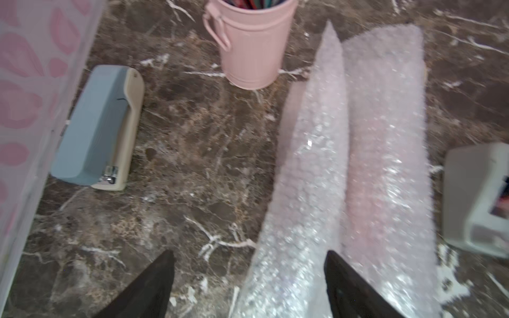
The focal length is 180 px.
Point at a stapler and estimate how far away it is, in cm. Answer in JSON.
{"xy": [94, 153], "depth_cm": 18.8}
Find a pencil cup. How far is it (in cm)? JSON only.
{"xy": [250, 33], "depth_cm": 17.5}
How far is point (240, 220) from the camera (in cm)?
22.8
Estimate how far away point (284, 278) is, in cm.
15.8
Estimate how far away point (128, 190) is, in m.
0.235
